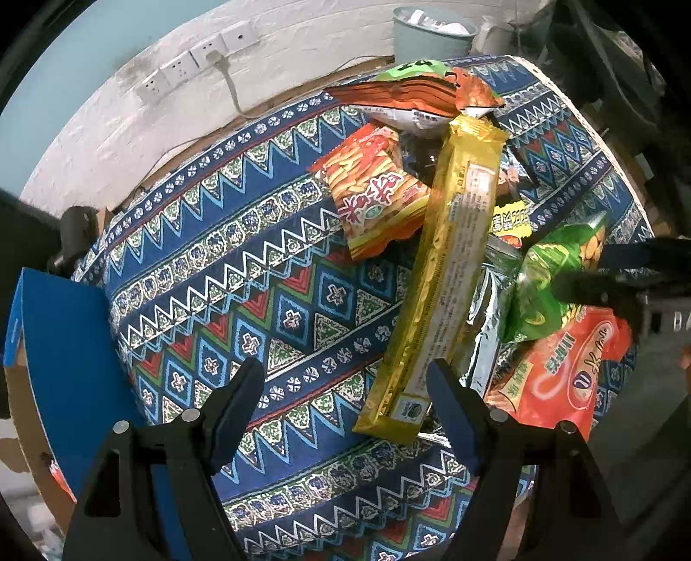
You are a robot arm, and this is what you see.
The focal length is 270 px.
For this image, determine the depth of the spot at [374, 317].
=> Its depth is about 18.9 centimetres.
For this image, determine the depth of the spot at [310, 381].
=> Its depth is about 17.9 centimetres.
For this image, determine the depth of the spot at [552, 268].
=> Its depth is about 12.3 centimetres.
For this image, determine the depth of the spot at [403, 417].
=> Its depth is about 13.8 centimetres.
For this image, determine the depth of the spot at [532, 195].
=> Its depth is about 19.7 centimetres.
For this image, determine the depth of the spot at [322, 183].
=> Its depth is about 20.6 centimetres.
